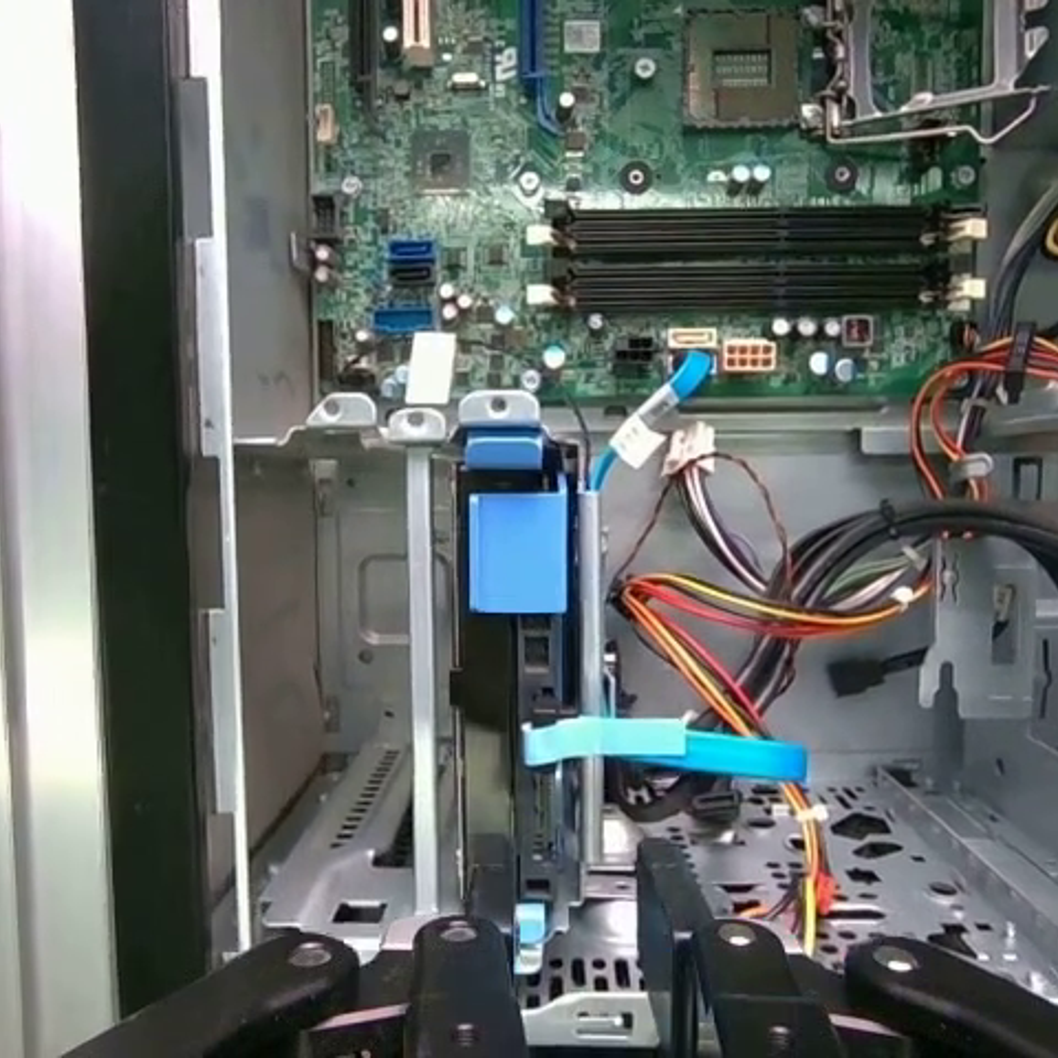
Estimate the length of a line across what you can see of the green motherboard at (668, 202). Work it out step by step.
Physical size ≈ 24.0 cm
Endpoints: (314, 202), (977, 202)
Apparent size = 977 − 314 = 663 px
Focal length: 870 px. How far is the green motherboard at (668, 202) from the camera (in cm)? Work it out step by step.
Distance = focal length × physical size ÷ apparent size = 870 × 24.0 ÷ 663 = 31.5 cm
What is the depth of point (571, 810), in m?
0.205
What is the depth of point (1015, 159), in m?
0.322
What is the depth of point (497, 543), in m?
0.189
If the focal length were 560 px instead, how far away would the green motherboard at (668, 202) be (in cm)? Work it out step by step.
Distance = focal length × physical size ÷ apparent size = 560 × 24.0 ÷ 663 = 20.3 cm
